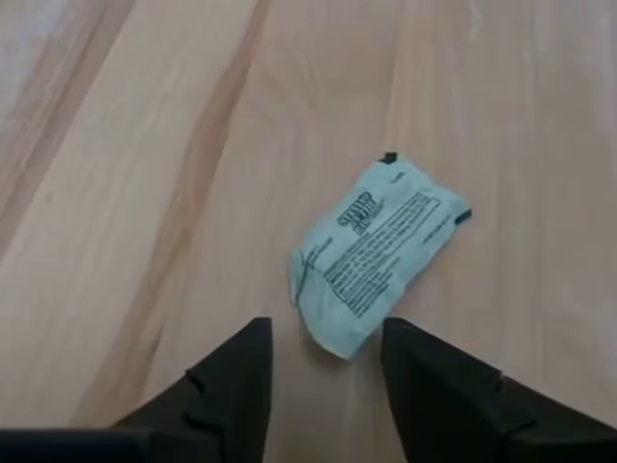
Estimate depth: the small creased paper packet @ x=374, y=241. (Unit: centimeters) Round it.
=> 12 centimeters
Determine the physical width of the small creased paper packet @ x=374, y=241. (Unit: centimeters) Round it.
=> 3 centimeters
